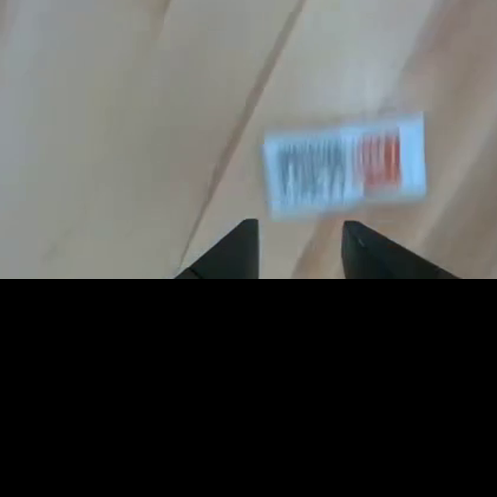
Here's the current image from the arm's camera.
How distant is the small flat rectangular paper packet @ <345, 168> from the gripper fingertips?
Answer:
approximately 5.2 cm
